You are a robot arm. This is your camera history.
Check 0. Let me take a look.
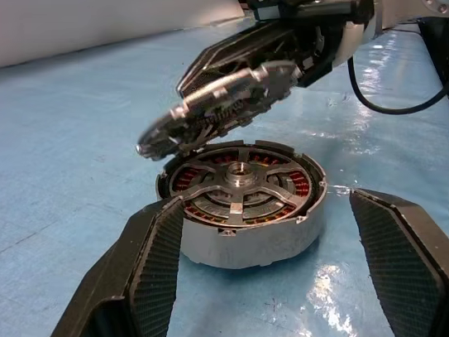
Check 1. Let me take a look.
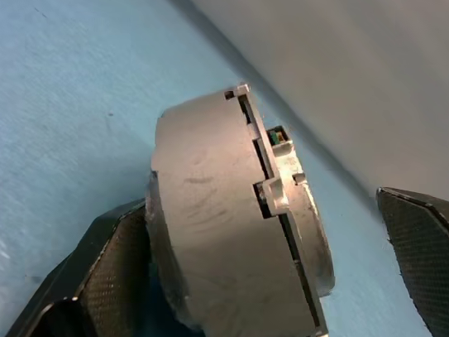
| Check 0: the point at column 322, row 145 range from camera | 276 millimetres. |
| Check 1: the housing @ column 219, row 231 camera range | 75 millimetres. |
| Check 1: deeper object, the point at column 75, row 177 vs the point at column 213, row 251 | The point at column 75, row 177. |
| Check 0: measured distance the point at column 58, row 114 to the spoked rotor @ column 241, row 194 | 289 millimetres. |
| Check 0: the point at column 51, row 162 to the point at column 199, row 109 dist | 184 millimetres. |
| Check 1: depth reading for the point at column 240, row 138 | 86 millimetres. |
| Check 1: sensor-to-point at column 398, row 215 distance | 91 millimetres. |
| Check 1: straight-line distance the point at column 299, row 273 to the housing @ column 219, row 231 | 21 millimetres. |
